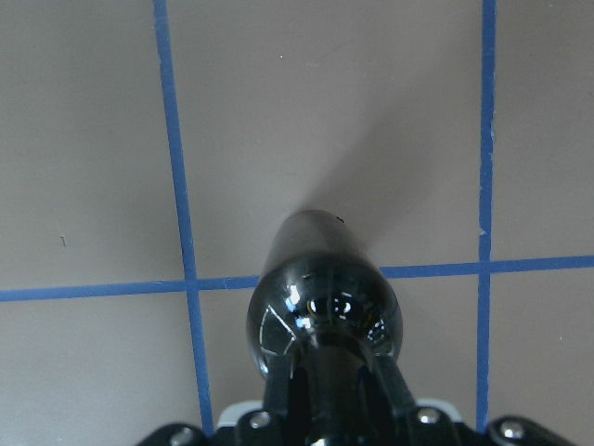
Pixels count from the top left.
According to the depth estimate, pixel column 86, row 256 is 38 cm from the camera.
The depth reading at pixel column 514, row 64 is 34 cm.
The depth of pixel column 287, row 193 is 37 cm.
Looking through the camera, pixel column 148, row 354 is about 40 cm away.
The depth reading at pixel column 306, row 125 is 35 cm.
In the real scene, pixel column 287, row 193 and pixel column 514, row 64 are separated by 21 cm, point to point.
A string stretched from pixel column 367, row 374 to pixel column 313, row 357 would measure 2 cm.
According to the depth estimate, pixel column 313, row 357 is 15 cm from the camera.
